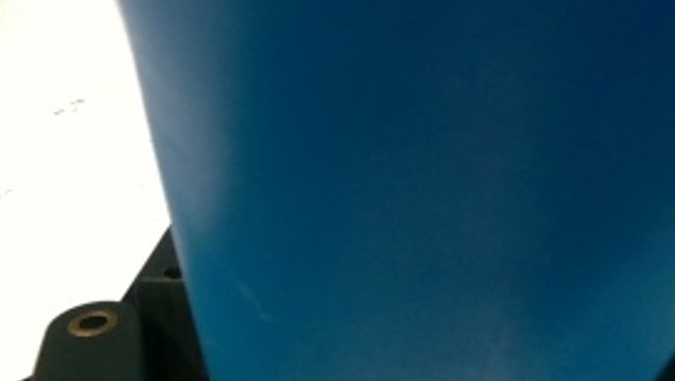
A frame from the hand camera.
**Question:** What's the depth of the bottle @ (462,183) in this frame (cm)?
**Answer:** I'd estimate 4.1 cm.

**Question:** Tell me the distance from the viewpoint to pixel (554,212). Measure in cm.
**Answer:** It's 4.3 cm away.

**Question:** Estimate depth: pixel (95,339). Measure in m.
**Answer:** The depth is 0.070 m.

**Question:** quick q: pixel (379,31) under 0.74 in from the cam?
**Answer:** no

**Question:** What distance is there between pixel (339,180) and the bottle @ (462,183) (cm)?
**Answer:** Around 0.9 cm.

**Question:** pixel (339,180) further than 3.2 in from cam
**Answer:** no

